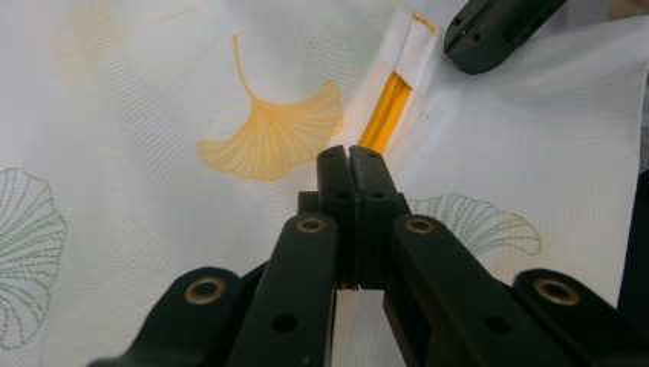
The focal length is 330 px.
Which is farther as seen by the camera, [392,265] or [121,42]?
[121,42]

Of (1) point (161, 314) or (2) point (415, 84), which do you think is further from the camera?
(2) point (415, 84)

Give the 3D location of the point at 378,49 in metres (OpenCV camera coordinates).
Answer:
(0.023, -0.058, 0.142)

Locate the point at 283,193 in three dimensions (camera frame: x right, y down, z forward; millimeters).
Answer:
(-14, 3, 115)

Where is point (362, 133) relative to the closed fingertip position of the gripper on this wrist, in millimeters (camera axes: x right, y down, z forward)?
(4, -21, 15)

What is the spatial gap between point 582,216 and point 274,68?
129 millimetres

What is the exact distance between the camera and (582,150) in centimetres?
12.5

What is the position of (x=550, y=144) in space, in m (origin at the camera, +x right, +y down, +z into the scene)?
(0.088, -0.015, 0.129)

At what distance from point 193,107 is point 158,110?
1.3 cm

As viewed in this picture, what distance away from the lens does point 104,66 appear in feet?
0.419

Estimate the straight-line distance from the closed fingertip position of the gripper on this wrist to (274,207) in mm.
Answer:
27

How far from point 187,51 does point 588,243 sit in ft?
0.549

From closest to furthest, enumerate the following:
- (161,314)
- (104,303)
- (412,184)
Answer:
(161,314), (104,303), (412,184)

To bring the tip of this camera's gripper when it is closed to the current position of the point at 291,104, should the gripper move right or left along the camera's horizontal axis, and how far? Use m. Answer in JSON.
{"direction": "left", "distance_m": 0.023}

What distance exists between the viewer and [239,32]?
0.139m

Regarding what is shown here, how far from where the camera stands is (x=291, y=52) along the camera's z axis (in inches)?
5.42

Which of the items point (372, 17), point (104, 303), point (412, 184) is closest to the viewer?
point (104, 303)

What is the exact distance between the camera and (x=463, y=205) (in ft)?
0.393

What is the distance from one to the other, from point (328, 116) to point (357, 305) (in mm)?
69

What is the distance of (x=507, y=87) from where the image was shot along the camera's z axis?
0.140m

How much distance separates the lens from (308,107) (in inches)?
5.05

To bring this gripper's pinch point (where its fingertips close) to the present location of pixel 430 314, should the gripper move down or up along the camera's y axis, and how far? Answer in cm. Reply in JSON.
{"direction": "down", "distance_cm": 2.0}

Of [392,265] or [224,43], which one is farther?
[224,43]

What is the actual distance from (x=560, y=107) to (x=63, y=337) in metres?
0.187

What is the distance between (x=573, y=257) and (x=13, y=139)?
19.9 cm

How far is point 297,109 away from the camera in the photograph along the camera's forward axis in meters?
0.128

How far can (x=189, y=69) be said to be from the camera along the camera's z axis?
0.130m
